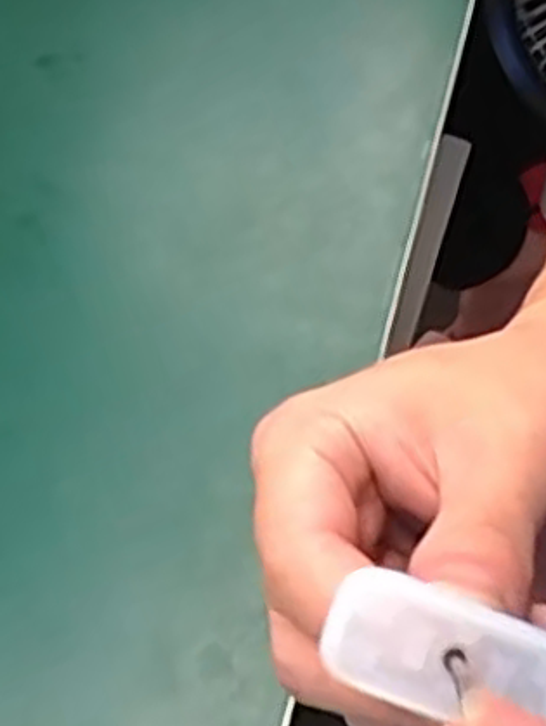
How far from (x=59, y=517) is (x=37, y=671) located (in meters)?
0.056

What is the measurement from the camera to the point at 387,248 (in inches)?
16.75

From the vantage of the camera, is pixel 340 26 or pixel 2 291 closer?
pixel 2 291

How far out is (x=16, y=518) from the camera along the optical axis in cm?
36.4

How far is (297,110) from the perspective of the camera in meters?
0.492

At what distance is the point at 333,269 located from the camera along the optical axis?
424 millimetres

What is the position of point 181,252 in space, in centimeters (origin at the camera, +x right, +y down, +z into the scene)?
(-3.9, -4.7, 43.7)

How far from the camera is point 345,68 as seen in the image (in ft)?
1.670

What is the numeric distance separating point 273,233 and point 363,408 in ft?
0.715

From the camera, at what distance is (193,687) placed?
324 millimetres

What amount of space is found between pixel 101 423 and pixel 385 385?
175mm

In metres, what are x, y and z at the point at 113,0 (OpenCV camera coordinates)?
(-0.085, -0.195, 0.550)

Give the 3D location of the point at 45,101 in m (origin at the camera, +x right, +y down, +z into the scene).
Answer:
(-0.109, -0.126, 0.494)

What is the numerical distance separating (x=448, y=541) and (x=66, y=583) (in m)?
0.190

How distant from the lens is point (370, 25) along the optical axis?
1.738 ft

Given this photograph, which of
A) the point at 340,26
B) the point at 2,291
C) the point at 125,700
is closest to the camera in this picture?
the point at 125,700

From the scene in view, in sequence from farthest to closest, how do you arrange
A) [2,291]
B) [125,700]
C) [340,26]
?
[340,26] > [2,291] > [125,700]

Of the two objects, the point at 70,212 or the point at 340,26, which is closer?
the point at 70,212

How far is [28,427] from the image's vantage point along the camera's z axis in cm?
38.6

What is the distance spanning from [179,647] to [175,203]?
0.202 meters

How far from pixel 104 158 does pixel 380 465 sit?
0.288 metres

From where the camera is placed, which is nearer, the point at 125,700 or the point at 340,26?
the point at 125,700

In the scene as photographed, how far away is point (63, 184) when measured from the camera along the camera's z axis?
0.459 meters
